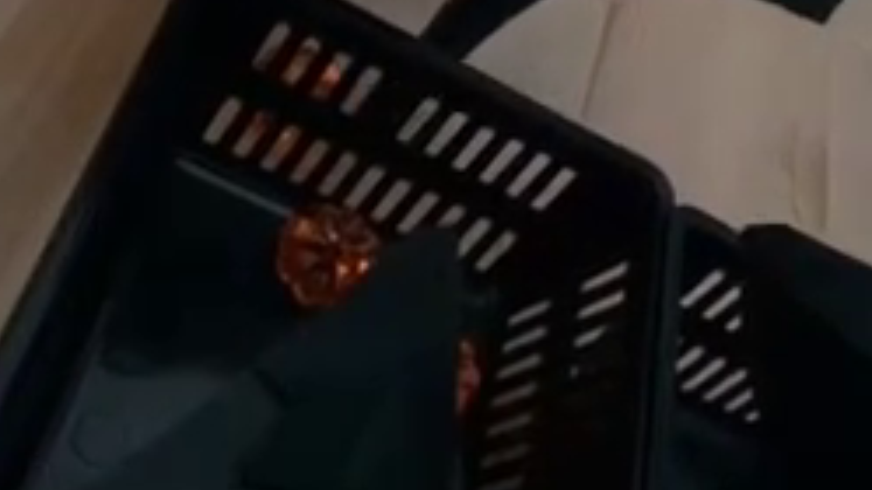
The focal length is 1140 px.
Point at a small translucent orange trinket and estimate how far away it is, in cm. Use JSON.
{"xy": [323, 250], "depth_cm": 25.2}
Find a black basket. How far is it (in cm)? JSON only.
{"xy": [292, 110], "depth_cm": 24.1}
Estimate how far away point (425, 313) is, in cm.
8.3
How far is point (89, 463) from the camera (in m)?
0.207
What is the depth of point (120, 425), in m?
0.214
